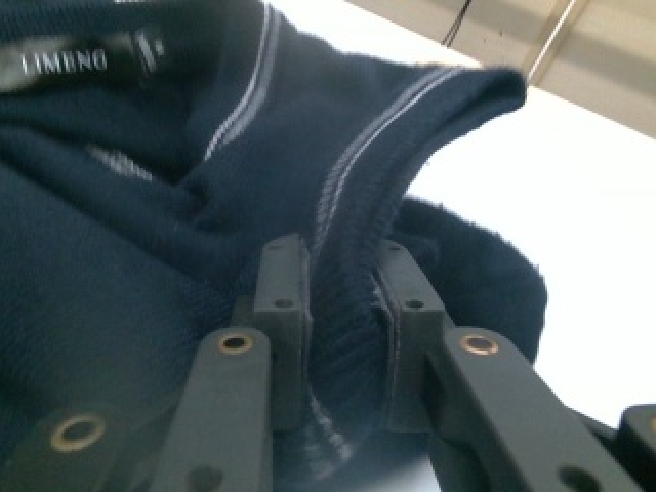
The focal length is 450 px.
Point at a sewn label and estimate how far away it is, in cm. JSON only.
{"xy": [31, 64], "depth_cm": 17.0}
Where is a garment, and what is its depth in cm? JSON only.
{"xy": [76, 199], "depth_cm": 13.9}
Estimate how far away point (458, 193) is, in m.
0.244
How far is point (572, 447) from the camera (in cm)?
4.9
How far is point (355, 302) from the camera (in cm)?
8.4
